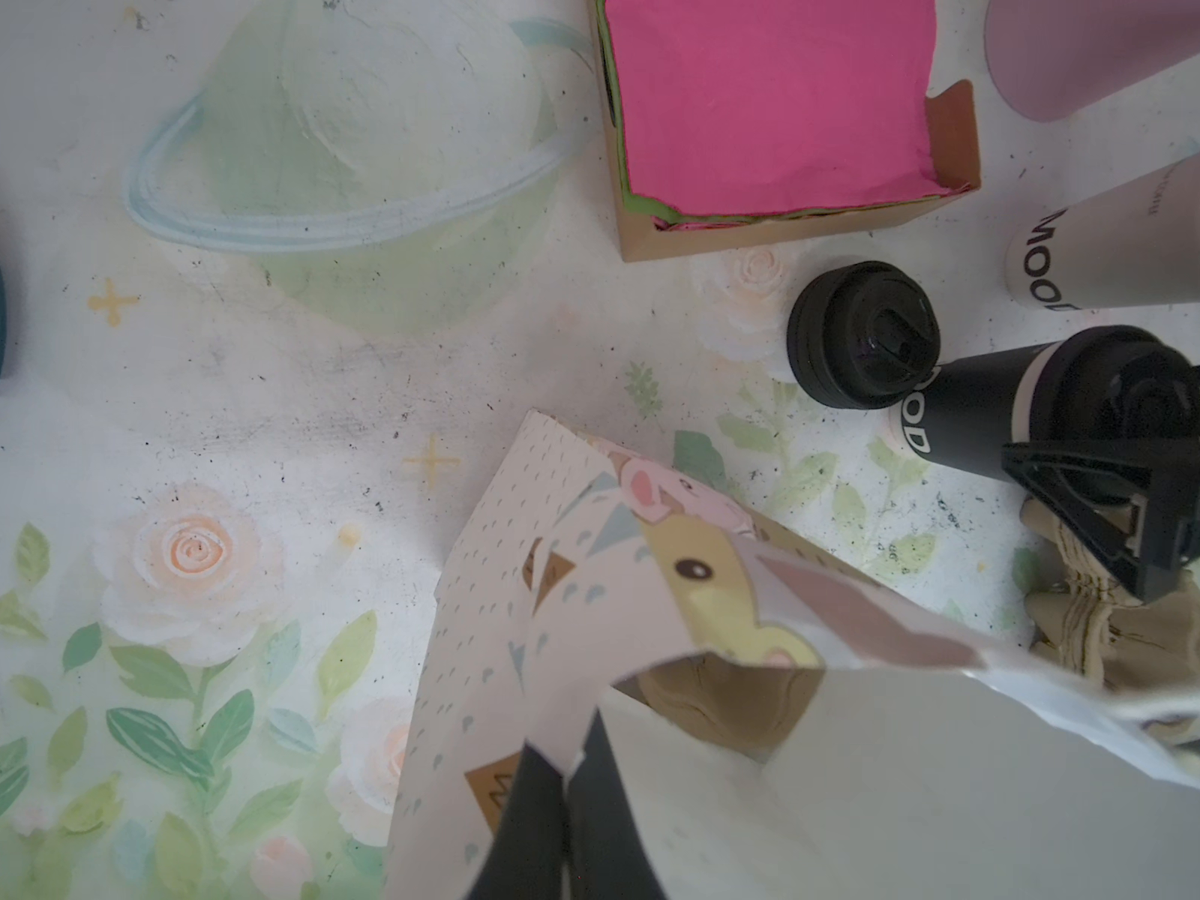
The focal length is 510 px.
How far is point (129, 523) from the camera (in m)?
0.277
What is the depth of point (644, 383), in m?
0.328
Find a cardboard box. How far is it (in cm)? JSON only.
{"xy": [953, 107], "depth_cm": 30.3}
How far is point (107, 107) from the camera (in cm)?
26.4
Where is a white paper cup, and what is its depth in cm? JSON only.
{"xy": [1133, 248], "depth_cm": 29.7}
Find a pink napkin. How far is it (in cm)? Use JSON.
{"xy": [773, 95], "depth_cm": 29.0}
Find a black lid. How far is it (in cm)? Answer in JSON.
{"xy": [863, 332], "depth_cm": 31.3}
